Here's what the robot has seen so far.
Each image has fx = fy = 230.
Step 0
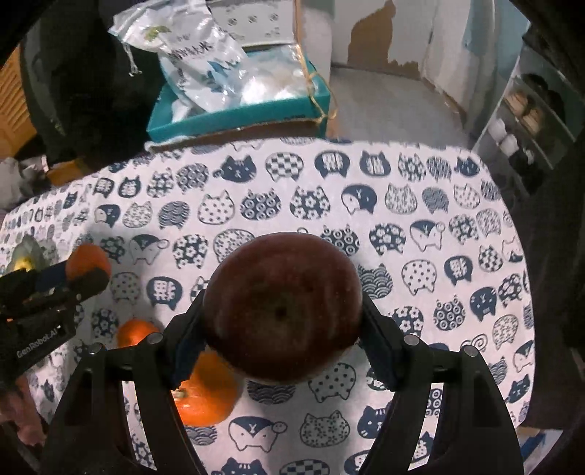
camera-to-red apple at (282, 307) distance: 76 millimeters.
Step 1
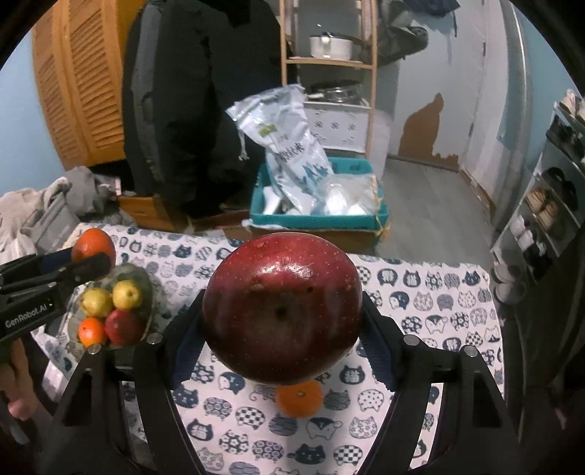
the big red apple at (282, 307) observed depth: 76 millimeters.
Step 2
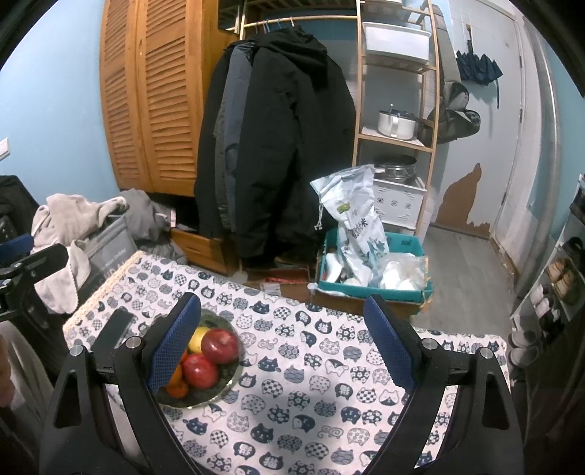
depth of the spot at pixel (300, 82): 551 millimeters.
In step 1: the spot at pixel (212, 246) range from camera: 433 millimeters.
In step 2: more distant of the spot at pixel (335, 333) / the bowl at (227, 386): The spot at pixel (335, 333).
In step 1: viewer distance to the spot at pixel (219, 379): 277 millimeters.
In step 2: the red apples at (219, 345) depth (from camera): 344 millimeters.
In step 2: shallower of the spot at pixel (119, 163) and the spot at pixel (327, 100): The spot at pixel (327, 100).
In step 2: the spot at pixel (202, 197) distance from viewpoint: 756 millimeters.
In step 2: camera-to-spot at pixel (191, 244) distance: 1052 millimeters.
